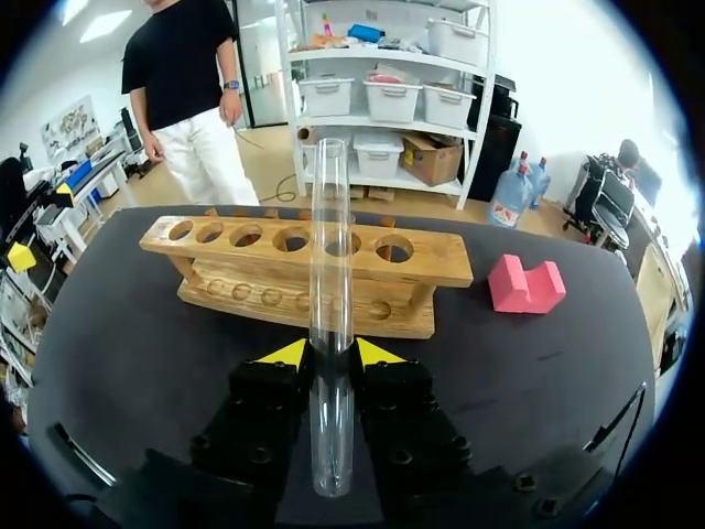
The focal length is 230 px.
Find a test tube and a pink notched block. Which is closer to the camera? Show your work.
Test tube: pixel (332, 401), depth ≈ 9.1 cm
Pink notched block: pixel (534, 291), depth ≈ 17.1 cm
Comparison: 9.1 < 17.1
Closer to the camera: test tube
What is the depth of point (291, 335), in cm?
18.0
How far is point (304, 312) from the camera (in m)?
0.180
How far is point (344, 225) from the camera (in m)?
0.116
